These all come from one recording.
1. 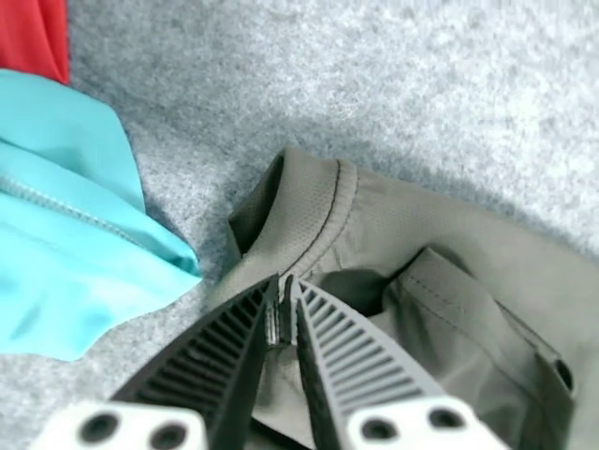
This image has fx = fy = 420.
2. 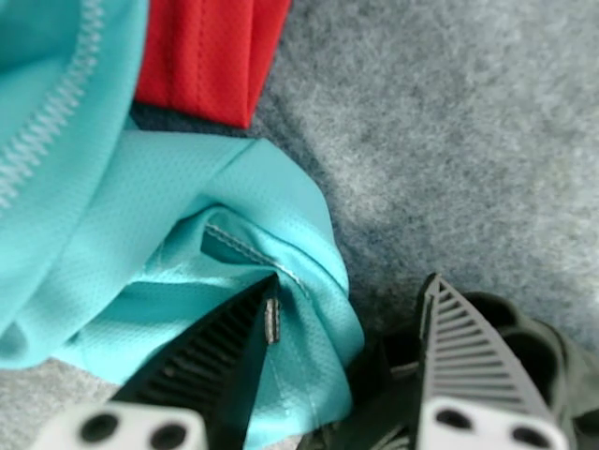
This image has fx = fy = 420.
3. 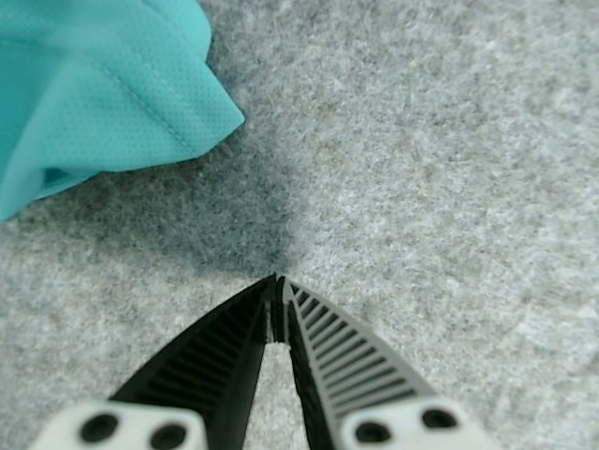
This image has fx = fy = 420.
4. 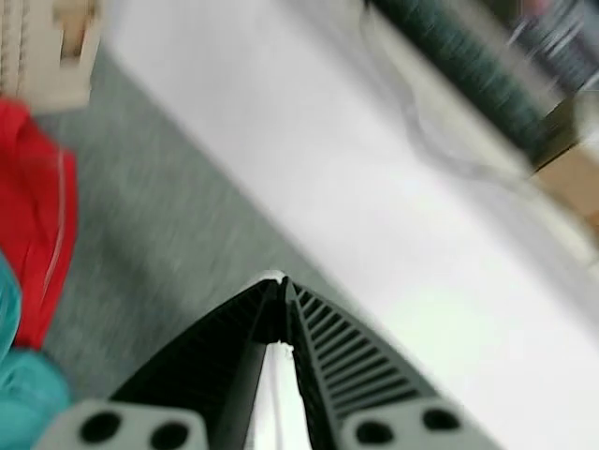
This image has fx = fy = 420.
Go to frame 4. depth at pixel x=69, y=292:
15 inches.
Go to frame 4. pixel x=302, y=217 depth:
24 inches.
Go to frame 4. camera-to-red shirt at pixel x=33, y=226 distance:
16 inches.
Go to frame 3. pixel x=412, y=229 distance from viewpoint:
5 inches.
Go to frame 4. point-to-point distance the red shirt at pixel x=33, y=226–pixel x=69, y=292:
3 inches.
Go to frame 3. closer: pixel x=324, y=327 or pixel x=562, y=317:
Pixel x=324, y=327.
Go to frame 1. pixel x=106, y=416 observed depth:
3 inches.
